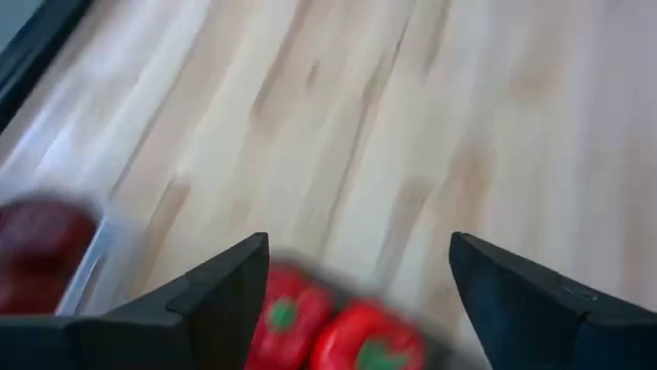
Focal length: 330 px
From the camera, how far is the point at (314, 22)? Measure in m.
0.394 metres.
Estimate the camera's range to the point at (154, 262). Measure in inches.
12.2 inches.
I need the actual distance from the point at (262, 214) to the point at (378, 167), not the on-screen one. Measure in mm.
127 millimetres.
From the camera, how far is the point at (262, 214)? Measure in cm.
32.6 centimetres.
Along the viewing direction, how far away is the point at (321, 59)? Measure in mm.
379 millimetres.
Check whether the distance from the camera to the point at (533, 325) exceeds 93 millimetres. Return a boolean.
False
